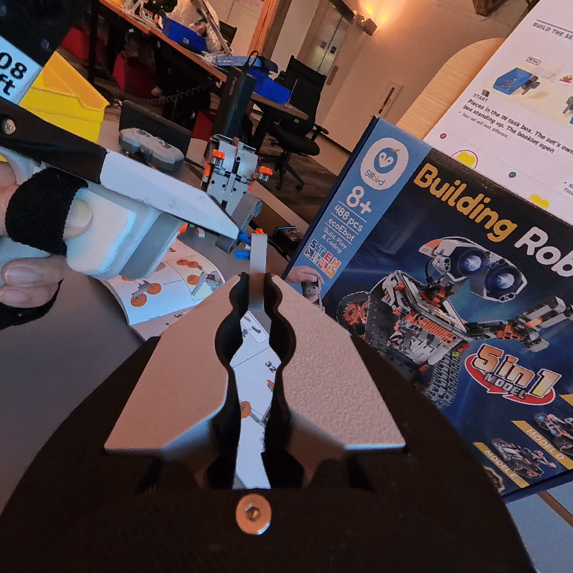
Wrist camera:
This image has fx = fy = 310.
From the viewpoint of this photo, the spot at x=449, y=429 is 2.7 inches away.
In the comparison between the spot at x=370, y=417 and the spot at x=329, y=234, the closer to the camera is the spot at x=370, y=417.
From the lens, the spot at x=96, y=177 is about 4.9 inches away.
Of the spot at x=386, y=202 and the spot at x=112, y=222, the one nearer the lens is the spot at x=112, y=222.
